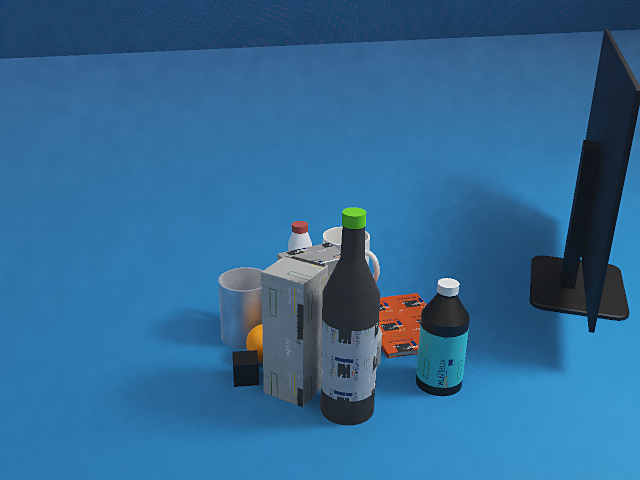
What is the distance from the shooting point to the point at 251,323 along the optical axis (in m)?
1.137

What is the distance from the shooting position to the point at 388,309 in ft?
4.128

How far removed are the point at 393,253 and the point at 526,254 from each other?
0.911 ft

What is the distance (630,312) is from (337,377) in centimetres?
62.4

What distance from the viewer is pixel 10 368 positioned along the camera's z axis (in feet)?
3.596

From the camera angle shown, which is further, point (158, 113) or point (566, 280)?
point (158, 113)

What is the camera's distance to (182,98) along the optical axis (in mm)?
2718

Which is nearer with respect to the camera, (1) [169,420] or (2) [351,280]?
(2) [351,280]

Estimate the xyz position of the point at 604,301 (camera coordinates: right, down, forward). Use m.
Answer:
(0.514, 0.111, 1.294)

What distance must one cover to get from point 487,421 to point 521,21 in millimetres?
3777

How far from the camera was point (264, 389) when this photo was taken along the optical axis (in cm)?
104.5

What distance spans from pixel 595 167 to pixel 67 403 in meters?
0.934

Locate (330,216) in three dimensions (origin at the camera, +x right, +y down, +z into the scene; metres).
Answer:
(0.024, -0.055, 1.669)

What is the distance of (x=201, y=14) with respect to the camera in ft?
11.940

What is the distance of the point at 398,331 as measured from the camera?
119.2cm

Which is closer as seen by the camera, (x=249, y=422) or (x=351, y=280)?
(x=351, y=280)

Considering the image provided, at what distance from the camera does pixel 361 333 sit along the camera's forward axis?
926 millimetres

